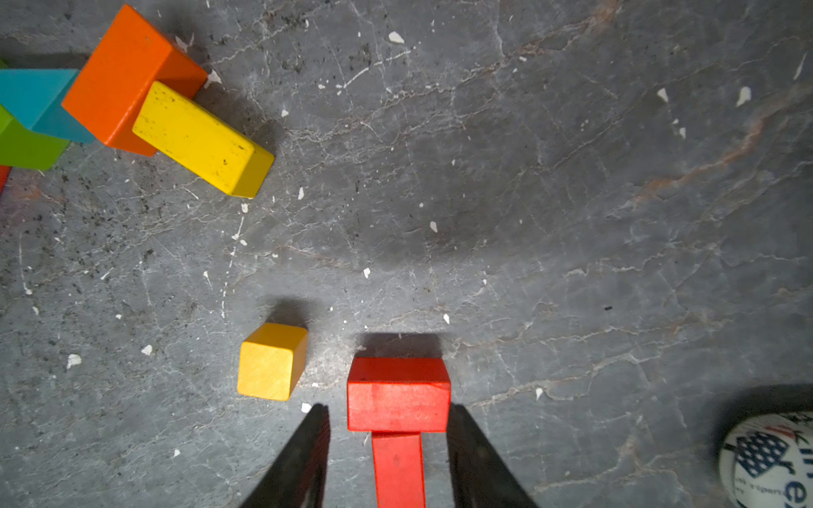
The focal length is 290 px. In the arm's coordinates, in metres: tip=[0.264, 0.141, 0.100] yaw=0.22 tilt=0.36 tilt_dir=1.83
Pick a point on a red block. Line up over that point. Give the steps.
Red block: at (399, 390)
Spot straight below the gripper: (398, 322)
Offset right in the image ≈ 0.001 m
Offset up in the image ≈ -0.028 m
Image right, in the arm's axes = (cos(yaw), sin(yaw)) = (cos(0.22), sin(0.22)) = (0.976, 0.218)
Image up, in the arm's axes = (-sin(yaw), cos(yaw)) = (-0.218, 0.976)
Move = offset right * image right + offset up * image up = 0.001 * (0.976, 0.218) + (-0.028) * (-0.218, 0.976) = (0.007, -0.027) m
New position = tip + move = (0.264, 0.141) + (0.007, -0.027) = (0.271, 0.114) m
Distance to move = sqrt(0.007^2 + (-0.027)^2) = 0.028 m
Already lined up (within 0.02 m)? 0.028 >= 0.02, so no
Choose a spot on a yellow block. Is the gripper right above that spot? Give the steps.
Yellow block: at (176, 125)
Spot straight below the gripper: (398, 322)
Offset right in the image ≈ -0.114 m
Offset up in the image ≈ 0.106 m
Image right, in the arm's axes = (cos(yaw), sin(yaw)) = (cos(0.22), sin(0.22)) = (0.976, 0.218)
Image up, in the arm's axes = (-sin(yaw), cos(yaw)) = (-0.218, 0.976)
Move = offset right * image right + offset up * image up = -0.114 * (0.976, 0.218) + 0.106 * (-0.218, 0.976) = (-0.134, 0.079) m
New position = tip + move = (0.264, 0.141) + (-0.134, 0.079) = (0.130, 0.220) m
Distance to move = sqrt((-0.134)^2 + 0.079^2) = 0.156 m
Lined up (within 0.02 m)? 0.156 >= 0.02, so no
